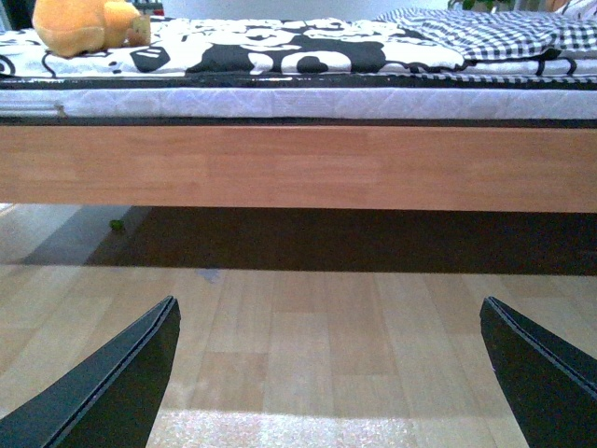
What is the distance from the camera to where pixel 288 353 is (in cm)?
77.4

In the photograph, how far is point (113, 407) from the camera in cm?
7.1

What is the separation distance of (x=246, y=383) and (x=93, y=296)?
1.565ft

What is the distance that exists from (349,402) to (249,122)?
1.802 feet

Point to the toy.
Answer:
[85, 26]

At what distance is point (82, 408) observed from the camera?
0.06 m

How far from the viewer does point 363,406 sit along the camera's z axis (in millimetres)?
662

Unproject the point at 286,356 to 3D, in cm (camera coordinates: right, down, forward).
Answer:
(-2.4, 26.5, 76.7)

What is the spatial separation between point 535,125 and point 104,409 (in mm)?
821

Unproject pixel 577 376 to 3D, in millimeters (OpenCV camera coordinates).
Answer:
(54, 29, 71)

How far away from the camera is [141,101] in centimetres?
69.6

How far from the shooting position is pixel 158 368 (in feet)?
0.28

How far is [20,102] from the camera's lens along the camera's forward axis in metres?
0.70

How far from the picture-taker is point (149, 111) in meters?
0.70

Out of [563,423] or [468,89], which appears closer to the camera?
[563,423]

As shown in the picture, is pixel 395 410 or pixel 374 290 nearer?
pixel 395 410

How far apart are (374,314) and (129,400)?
33.18 inches

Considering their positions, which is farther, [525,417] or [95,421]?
[525,417]
